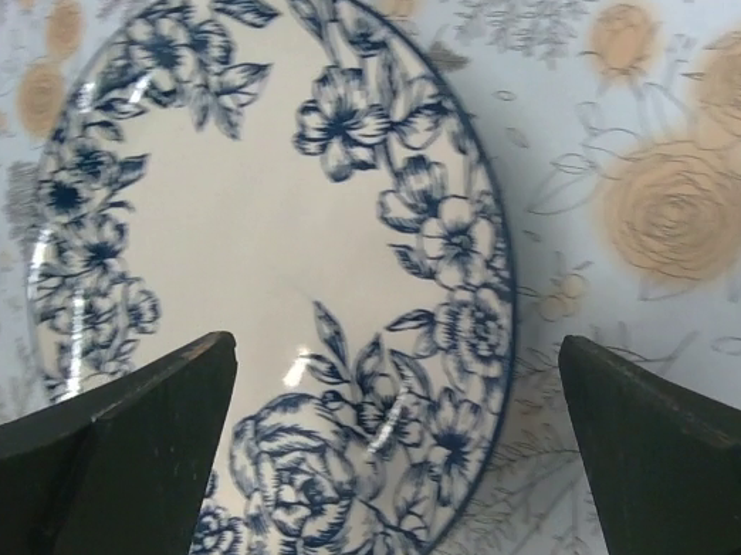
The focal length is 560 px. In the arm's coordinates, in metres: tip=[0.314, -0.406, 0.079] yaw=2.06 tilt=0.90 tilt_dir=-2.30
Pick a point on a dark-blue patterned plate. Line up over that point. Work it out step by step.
Dark-blue patterned plate: at (266, 172)
Going straight down, the gripper lands at: (427, 336)
Offset right in the image: about -0.062 m
Offset up in the image: about 0.053 m
Image right, in the arm's axes = (cos(yaw), sin(yaw)) = (cos(2.06), sin(2.06)) = (-0.470, 0.883)
Image up, in the arm's axes = (-sin(yaw), cos(yaw)) = (-0.883, -0.470)
Move = offset right * image right + offset up * image up = -0.062 * (-0.470, 0.883) + 0.053 * (-0.883, -0.470) = (-0.018, -0.080) m
New position = tip + move = (0.314, -0.406) + (-0.018, -0.080) = (0.296, -0.486) m
Length of the move = sqrt((-0.018)^2 + (-0.080)^2) = 0.082 m
Lined up already (within 0.02 m)? 0.082 >= 0.02, so no
